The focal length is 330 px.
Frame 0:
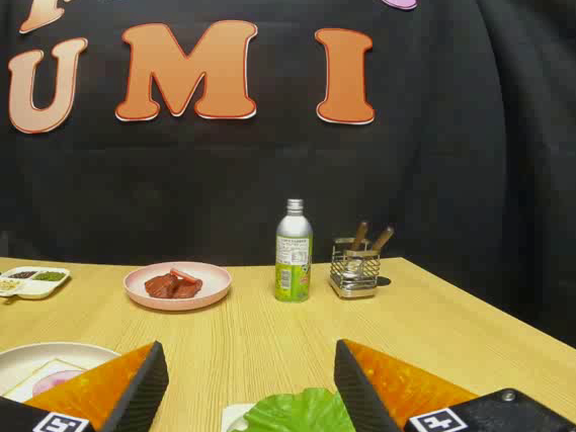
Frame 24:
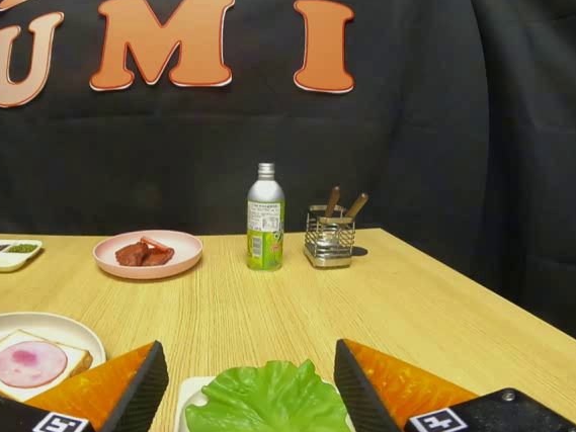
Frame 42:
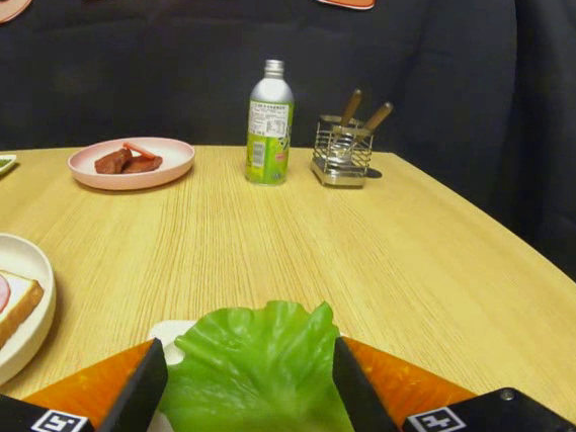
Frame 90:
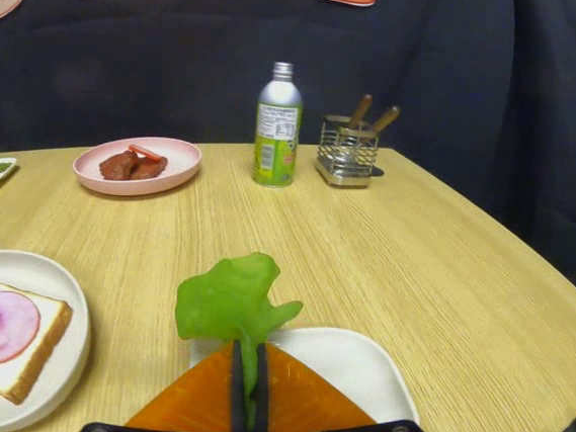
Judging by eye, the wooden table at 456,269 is 34.3cm from the camera.
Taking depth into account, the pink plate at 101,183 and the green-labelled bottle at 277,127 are 26.0cm apart.
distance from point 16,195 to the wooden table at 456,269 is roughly 61.7cm
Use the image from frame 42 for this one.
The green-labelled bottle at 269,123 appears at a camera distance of 44.5cm.
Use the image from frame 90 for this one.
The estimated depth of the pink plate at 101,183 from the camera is 39.8cm.
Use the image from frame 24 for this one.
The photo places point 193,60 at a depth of 71.3cm.
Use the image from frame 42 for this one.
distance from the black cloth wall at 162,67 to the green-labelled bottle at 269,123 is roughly 40.0cm
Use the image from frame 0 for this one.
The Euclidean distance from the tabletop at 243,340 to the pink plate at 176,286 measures 20.4cm.
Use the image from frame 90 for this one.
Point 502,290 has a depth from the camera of 30.7cm.
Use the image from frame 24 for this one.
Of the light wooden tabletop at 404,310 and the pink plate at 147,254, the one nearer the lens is the light wooden tabletop.
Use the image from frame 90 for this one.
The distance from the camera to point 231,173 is 54.1cm.
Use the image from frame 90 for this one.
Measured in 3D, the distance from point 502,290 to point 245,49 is 69.8cm.
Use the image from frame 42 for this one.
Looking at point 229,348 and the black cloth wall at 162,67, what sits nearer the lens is point 229,348.
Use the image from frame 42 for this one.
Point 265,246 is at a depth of 33.4cm.
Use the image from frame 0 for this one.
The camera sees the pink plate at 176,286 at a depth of 57.0cm.
